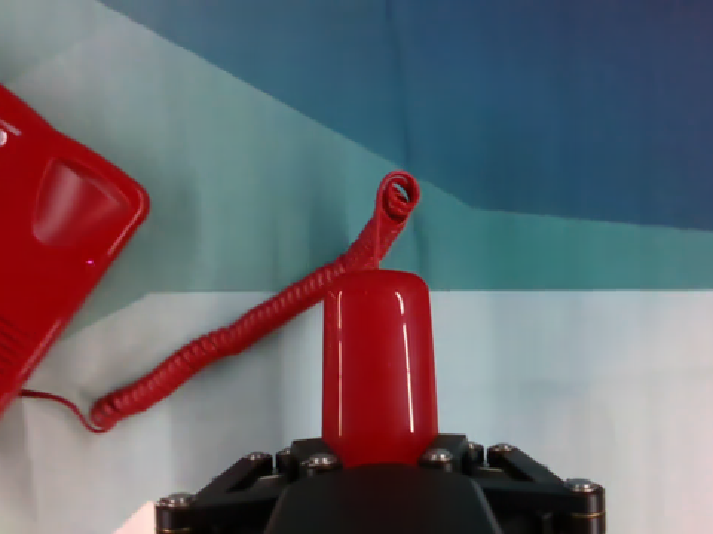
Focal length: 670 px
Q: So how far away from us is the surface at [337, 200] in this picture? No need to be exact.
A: ~34 cm
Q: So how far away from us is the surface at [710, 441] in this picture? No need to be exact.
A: ~35 cm
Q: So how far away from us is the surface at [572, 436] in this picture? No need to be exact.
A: ~35 cm
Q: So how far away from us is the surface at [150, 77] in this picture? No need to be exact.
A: ~34 cm
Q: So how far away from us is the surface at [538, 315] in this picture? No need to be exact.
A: ~34 cm
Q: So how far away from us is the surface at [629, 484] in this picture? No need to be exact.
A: ~35 cm
